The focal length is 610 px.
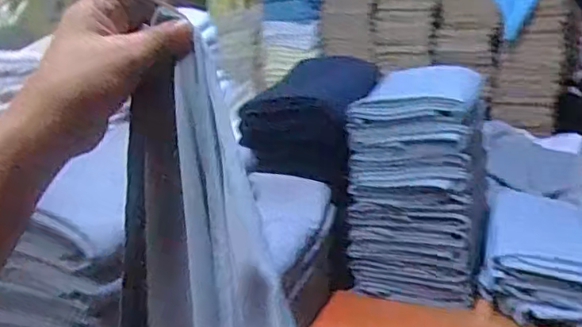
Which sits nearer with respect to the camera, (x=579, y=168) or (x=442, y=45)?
(x=579, y=168)

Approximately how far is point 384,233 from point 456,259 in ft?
0.54

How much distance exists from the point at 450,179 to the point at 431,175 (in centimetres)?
4.3

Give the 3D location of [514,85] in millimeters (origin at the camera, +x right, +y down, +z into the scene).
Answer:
(950, -331, 2581)

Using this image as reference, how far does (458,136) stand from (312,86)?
0.51 meters

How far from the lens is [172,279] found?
1.356 ft

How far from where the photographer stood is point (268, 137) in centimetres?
158.0

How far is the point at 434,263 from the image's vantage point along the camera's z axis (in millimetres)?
1334

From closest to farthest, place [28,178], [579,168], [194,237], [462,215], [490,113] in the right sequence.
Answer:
[28,178] → [194,237] → [462,215] → [579,168] → [490,113]

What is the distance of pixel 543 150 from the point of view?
7.721 ft

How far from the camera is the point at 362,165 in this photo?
1330 mm

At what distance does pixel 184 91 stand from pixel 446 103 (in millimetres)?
984

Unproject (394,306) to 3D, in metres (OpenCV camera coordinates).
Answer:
(0.230, 0.318, 1.354)

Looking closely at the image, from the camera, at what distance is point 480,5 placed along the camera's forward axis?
2.58 metres

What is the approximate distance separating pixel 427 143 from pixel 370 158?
12.5 centimetres

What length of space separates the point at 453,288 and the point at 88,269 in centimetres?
90.9

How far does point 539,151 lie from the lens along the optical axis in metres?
2.37

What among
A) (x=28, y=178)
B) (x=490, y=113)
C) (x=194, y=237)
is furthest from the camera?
(x=490, y=113)

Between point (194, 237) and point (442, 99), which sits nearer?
point (194, 237)

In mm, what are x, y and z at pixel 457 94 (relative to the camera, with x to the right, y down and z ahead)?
(356, -146, 1297)

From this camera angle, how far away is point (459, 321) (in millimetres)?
1279

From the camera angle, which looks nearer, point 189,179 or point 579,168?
point 189,179

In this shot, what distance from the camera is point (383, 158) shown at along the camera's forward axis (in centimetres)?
131.3
